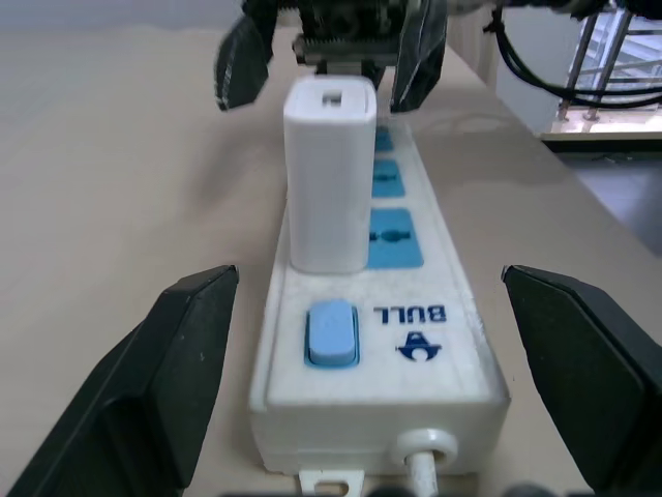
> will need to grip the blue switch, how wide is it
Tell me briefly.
Just about 0.013 metres.
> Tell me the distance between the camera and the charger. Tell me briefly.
Looks like 0.110 metres.
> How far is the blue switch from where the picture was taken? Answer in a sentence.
It's 0.106 metres away.
